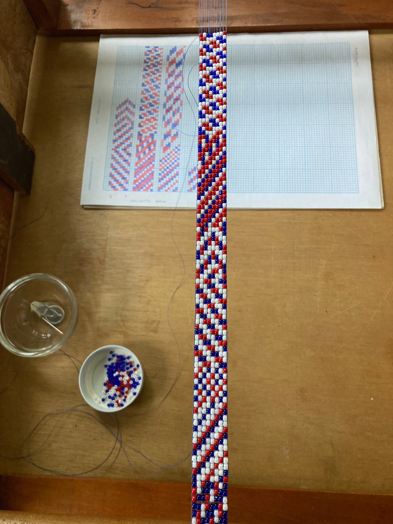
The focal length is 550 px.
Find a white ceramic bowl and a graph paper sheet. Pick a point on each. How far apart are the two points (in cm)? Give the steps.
White ceramic bowl: pixel (99, 377), depth ≈ 50.9 cm
Graph paper sheet: pixel (265, 123), depth ≈ 56.6 cm
Offset in the image plane ≈ 29.7 cm
Depth offset = 56.6 − 50.9 = 5.7 cm
Straight-line distance = √(offset in the image plane² + depth offset²) = √(29.7² + 5.7²) = 30.2 cm
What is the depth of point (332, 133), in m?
0.560
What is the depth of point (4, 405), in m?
0.516
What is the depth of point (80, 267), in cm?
54.1
